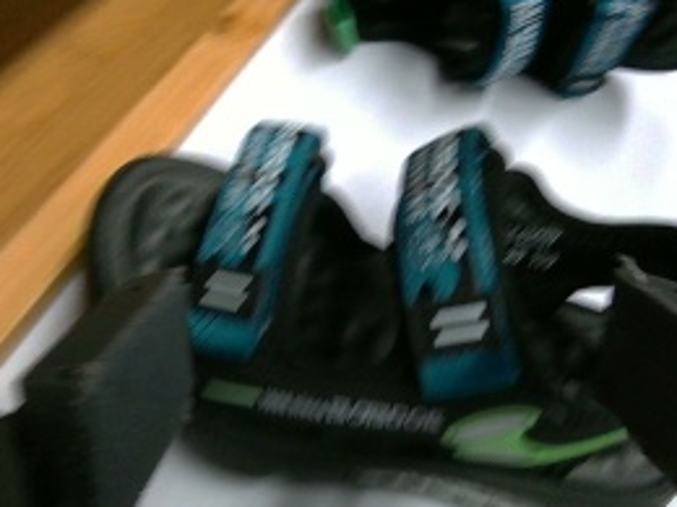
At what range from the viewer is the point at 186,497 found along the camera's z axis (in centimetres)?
16.1

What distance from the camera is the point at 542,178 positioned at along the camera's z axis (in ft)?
0.83

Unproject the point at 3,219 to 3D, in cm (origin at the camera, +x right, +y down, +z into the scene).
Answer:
(-11.2, -1.1, 19.1)

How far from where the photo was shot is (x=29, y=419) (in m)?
0.06

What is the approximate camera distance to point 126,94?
8.99 inches

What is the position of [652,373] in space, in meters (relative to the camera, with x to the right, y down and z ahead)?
(0.046, 0.018, 0.082)

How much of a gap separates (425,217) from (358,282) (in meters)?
0.03

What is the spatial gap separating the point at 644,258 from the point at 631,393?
6.3 cm

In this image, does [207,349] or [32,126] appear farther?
[32,126]

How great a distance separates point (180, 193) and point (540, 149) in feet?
0.55

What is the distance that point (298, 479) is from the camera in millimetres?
169

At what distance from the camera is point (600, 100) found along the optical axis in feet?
0.94

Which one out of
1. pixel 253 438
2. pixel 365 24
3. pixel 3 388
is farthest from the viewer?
pixel 365 24

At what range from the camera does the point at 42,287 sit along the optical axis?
0.18m

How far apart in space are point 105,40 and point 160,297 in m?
0.20

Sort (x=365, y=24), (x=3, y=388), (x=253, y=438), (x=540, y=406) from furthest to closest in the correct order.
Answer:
(x=365, y=24) > (x=3, y=388) > (x=253, y=438) > (x=540, y=406)

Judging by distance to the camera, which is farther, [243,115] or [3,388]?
[243,115]

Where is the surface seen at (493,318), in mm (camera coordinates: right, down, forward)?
(34, 14, 122)

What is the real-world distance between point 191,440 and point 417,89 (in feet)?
0.60

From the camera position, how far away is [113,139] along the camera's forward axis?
0.690ft

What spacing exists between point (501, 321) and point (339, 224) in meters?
0.06

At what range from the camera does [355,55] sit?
27.1 cm
